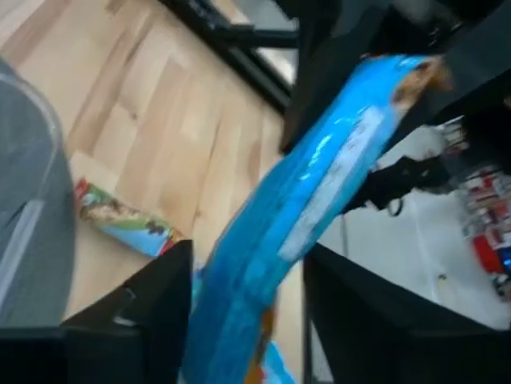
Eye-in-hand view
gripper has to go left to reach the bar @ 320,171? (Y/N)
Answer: N
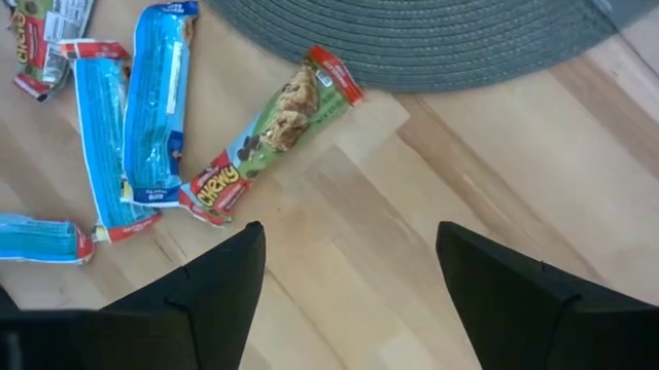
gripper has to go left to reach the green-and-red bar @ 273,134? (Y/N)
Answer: Y
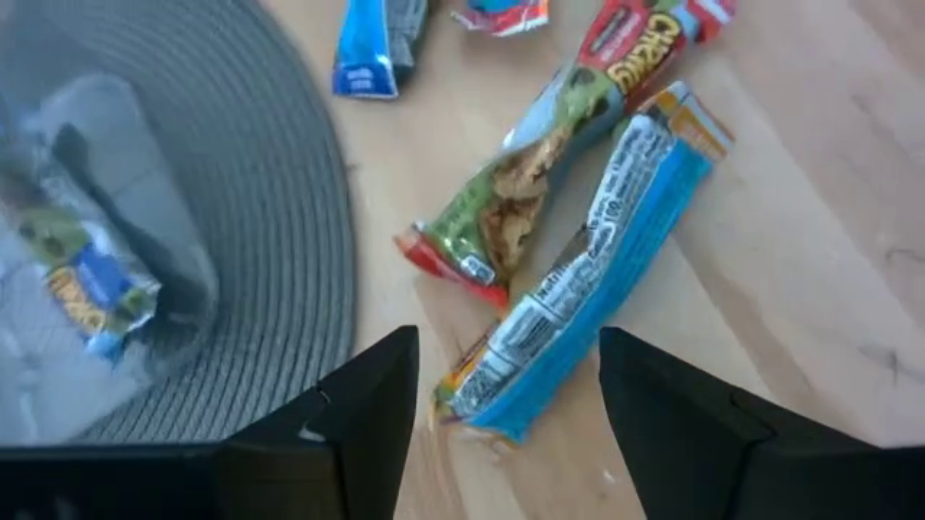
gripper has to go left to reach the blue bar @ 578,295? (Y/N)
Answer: N
